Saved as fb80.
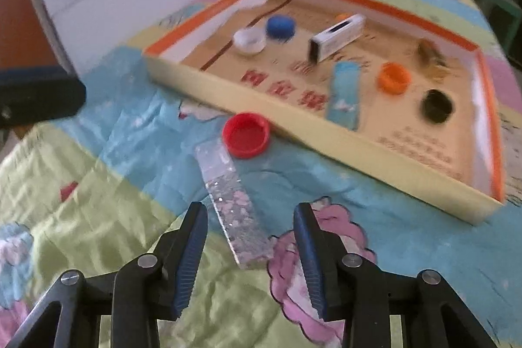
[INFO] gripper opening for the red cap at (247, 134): 3.2 centimeters.
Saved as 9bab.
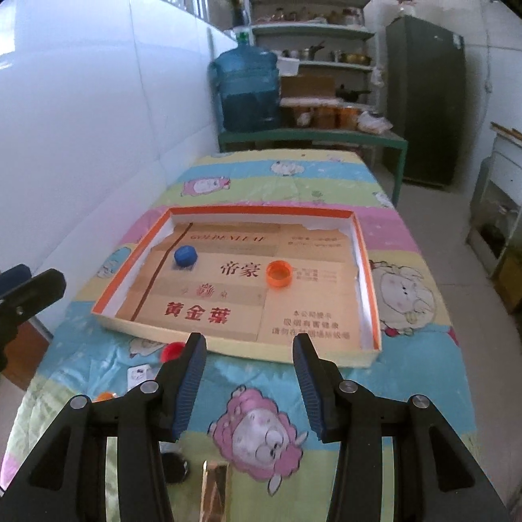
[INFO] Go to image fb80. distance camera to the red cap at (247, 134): 18.2 centimeters.
